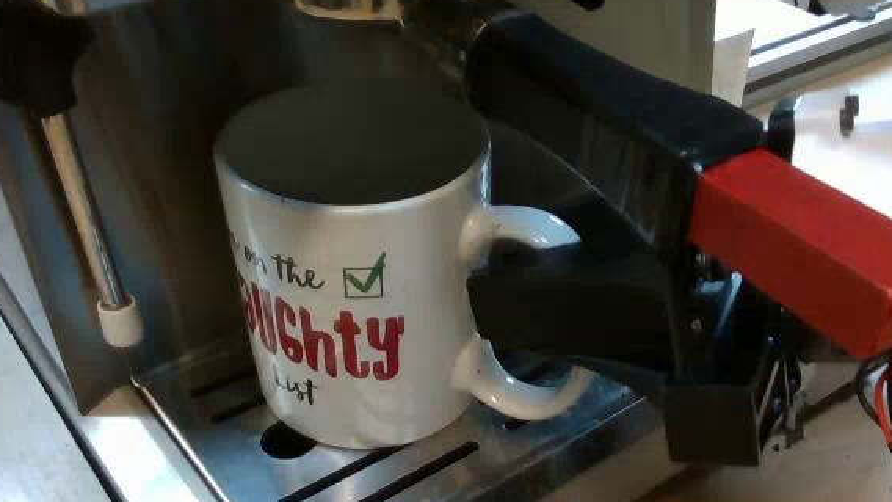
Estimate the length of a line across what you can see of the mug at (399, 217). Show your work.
True span ≈ 11.3 cm
Edges: (376, 82), (437, 429)
Span in the image = √((437 − 376)² + (429 − 82)²) = 352 px
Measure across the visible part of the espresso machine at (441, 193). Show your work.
True span ≈ 32.3 cm
Edges: (62, 414), (712, 37)
Span in the image = √((712 − 62)² + (414 − 37)²) = 751 px
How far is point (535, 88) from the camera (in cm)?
21.3
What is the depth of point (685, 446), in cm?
21.1
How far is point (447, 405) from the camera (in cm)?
31.3
